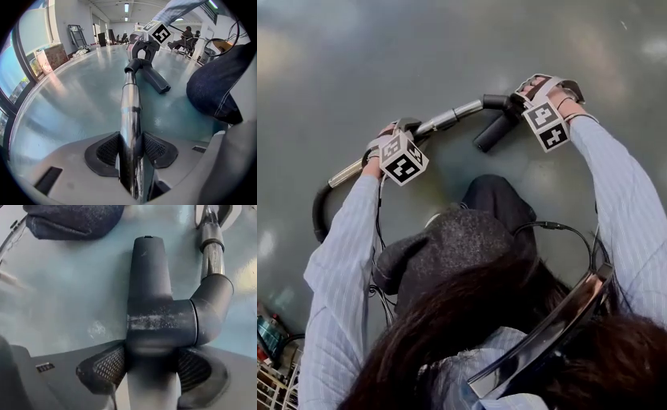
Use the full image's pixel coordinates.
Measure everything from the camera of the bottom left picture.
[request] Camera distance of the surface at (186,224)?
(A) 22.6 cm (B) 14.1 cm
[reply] B
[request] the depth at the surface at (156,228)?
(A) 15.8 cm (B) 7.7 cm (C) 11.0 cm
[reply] A
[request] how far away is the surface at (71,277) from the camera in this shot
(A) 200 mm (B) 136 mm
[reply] A
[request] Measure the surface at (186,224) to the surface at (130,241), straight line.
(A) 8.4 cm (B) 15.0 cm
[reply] B
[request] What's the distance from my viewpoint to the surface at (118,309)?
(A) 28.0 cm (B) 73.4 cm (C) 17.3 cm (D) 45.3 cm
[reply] C
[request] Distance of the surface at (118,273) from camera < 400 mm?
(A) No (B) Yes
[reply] B
